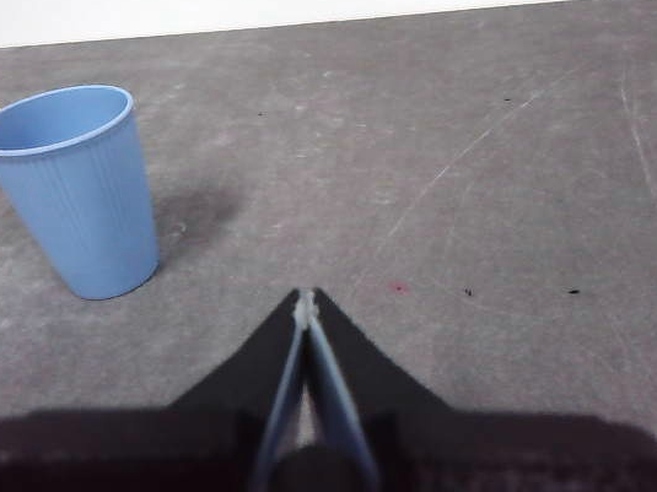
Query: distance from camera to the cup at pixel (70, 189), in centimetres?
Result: 25.1
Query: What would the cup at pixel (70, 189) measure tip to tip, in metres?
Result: 0.118
